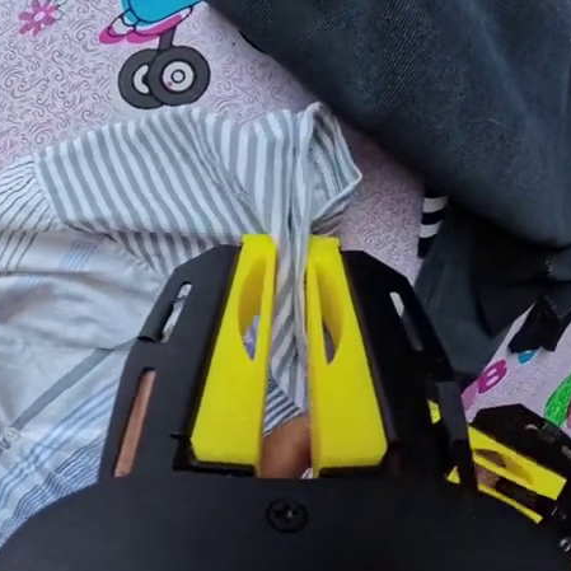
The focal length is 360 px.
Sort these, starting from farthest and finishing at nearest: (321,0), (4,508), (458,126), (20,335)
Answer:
(4,508)
(20,335)
(458,126)
(321,0)

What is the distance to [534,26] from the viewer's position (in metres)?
0.157

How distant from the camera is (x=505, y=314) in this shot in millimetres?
323

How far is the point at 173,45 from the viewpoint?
0.167 metres

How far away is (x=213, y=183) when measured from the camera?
0.204 metres

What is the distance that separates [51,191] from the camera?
0.184 meters

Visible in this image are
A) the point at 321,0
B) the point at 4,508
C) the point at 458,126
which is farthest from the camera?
the point at 4,508

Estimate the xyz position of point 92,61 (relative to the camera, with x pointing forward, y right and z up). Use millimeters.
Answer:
(159, -110, 124)

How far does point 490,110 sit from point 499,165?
0.035 metres

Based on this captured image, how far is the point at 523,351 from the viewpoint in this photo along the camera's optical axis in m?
0.380

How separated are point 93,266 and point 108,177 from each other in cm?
5.9

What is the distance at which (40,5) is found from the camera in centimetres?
13.4

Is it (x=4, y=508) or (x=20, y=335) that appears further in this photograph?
(x=4, y=508)

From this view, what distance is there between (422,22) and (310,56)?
6.3cm

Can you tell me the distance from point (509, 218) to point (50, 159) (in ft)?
0.970

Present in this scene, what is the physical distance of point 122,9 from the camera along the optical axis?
15.0 cm

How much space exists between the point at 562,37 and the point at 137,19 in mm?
274

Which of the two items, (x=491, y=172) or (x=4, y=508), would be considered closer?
(x=491, y=172)

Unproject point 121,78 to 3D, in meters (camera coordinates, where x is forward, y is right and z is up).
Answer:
(0.168, -0.093, 0.115)

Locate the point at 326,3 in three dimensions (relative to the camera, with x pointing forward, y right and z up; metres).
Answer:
(0.142, 0.021, 0.138)

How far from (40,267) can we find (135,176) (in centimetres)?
8.9

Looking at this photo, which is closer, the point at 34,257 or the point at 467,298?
the point at 34,257

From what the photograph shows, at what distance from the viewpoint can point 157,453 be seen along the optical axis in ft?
0.209
